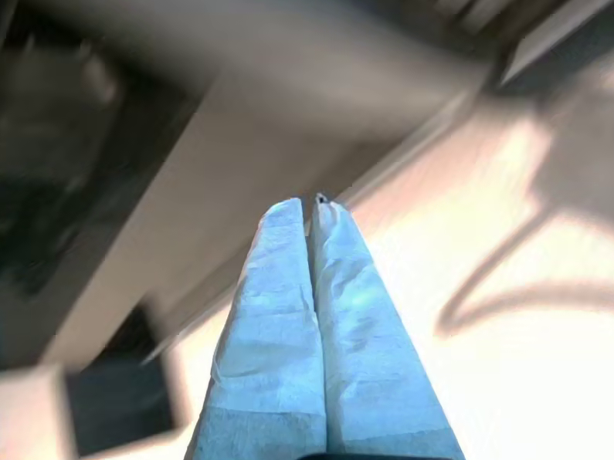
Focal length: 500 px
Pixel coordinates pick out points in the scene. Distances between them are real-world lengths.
What is the Euclidean distance between the spot at pixel (x=173, y=444) and the spot at pixel (x=591, y=314)? Round it.
41 cm
The spot at pixel (x=591, y=314): less than 40 cm from camera? (Y/N)
Y
Please report the distance between the lens and the spot at pixel (x=583, y=385). Round it.
25 cm
When you look at this picture and think about how far things are from the camera, which would you say is nearer, the spot at pixel (x=463, y=269) or the spot at pixel (x=544, y=26)?
the spot at pixel (x=544, y=26)
Can you tell me whether the spot at pixel (x=173, y=444) or the spot at pixel (x=486, y=386) is closer to the camera?
the spot at pixel (x=486, y=386)
